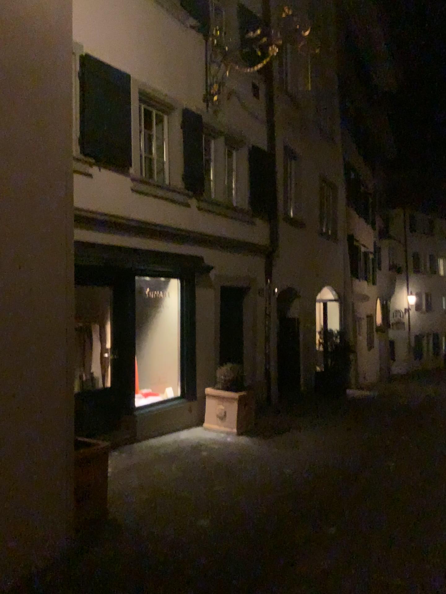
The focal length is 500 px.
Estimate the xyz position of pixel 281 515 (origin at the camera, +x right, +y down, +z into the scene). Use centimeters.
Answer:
(48, 182, 403)

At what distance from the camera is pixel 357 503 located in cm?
428

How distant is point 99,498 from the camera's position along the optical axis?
400 cm

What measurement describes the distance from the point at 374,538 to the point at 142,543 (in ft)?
5.47

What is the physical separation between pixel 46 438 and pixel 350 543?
224cm

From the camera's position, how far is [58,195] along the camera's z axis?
3.06 m

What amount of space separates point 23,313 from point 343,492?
3321mm

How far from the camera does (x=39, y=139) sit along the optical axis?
295 centimetres

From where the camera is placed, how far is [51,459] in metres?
3.01

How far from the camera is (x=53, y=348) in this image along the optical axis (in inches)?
119

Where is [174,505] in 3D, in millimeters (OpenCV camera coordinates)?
(-396, 1784, 4121)

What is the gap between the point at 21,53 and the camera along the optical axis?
2842 mm

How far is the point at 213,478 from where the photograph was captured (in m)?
4.88

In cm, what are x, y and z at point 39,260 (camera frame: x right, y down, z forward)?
(-108, -18, 294)

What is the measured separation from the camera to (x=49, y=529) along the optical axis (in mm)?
2967
